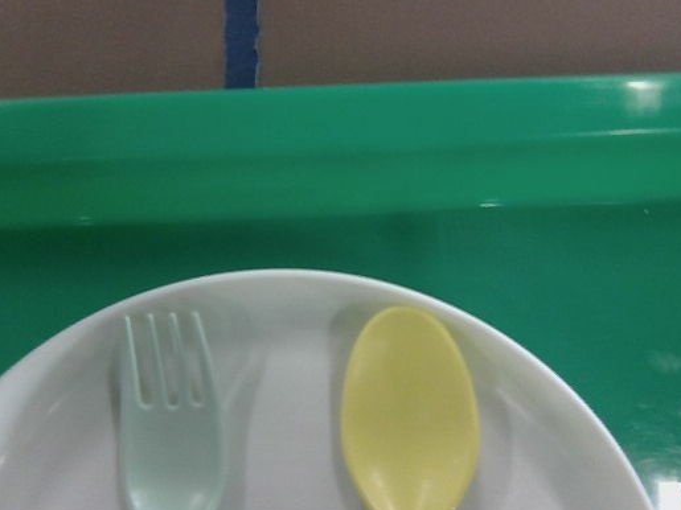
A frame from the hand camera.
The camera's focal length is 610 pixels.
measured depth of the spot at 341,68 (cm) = 16.9
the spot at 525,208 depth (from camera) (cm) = 16.0
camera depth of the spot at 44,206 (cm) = 15.3
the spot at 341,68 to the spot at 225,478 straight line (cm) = 11.1
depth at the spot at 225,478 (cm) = 14.9
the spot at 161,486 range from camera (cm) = 14.6
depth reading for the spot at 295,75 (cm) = 16.8
